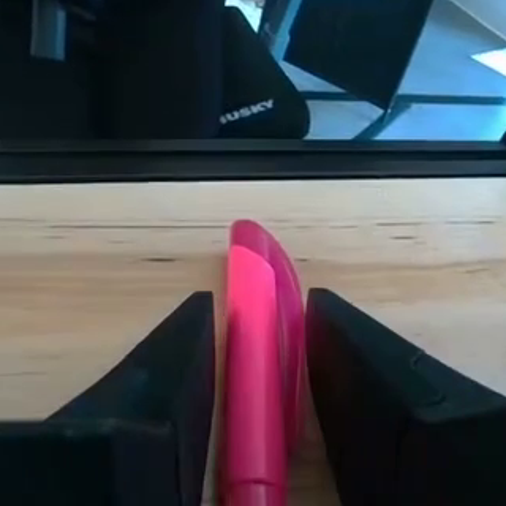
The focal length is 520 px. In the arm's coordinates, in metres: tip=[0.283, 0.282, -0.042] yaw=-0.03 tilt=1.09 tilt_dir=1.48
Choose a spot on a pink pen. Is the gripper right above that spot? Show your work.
Pink pen: at (264, 372)
Going straight down, the gripper lands at: (258, 311)
Error right in the image ≈ 0.000 m
Error up in the image ≈ -0.017 m
Image right, in the arm's axes = (cos(yaw), sin(yaw)) = (cos(-0.03), sin(-0.03)) = (1.000, -0.030)
Image up, in the arm's axes = (-sin(yaw), cos(yaw)) = (0.030, 1.000)
Move = error right · image right + error up · image up = 0.000 · (1.000, -0.030) + (-0.017) · (0.030, 1.000) = (-0.001, -0.017) m
Goal = tip + move = (0.283, 0.282) + (-0.001, -0.017) = (0.282, 0.265) m
Distance to move = √((-0.001)² + (-0.017)²) = 0.017 m
Lined up (within 0.02 m)? 0.017 < 0.02, so yes
